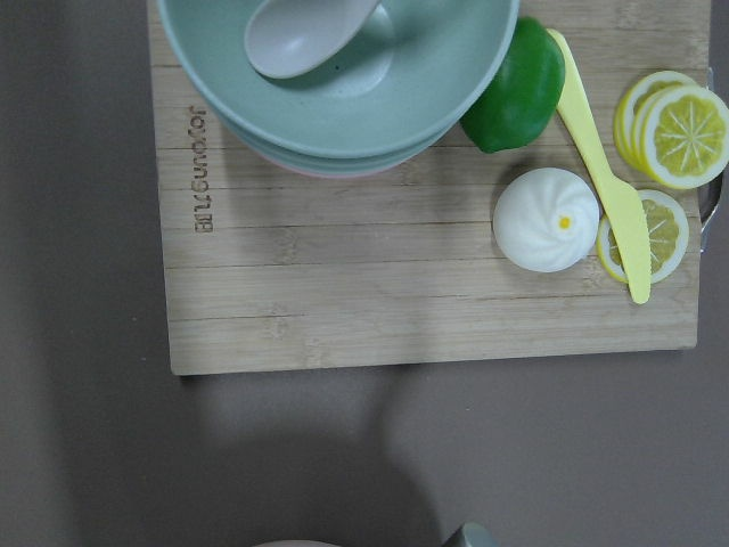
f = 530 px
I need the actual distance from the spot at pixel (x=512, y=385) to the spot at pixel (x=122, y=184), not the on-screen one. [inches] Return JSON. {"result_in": 10.8}
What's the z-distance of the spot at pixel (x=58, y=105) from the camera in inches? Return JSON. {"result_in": 12.0}
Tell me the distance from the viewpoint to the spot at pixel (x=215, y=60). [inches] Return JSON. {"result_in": 8.5}
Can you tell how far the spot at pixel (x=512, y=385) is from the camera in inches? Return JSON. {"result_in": 13.7}
